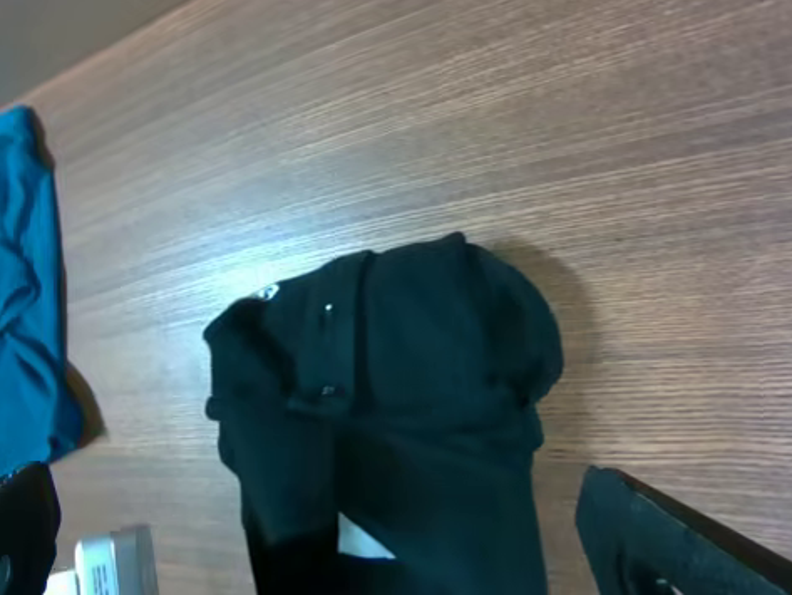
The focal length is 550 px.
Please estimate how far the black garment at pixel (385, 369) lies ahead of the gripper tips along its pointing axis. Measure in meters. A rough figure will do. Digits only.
0.17
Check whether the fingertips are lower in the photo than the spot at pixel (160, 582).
no
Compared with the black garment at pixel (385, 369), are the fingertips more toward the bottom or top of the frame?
bottom
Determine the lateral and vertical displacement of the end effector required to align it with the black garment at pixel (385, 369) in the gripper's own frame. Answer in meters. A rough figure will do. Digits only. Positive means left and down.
-0.03, 0.08
